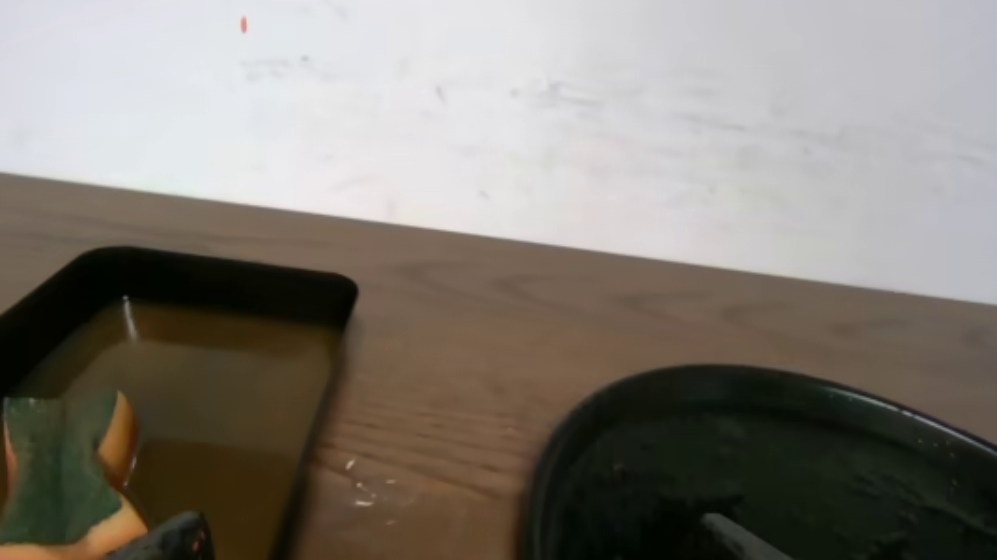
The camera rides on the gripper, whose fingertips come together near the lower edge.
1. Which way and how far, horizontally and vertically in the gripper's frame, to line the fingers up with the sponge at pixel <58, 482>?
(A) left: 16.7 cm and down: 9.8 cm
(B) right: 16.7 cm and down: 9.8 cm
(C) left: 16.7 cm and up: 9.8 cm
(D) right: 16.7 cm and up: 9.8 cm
A
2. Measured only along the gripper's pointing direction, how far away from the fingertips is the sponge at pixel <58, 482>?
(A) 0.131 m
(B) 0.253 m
A
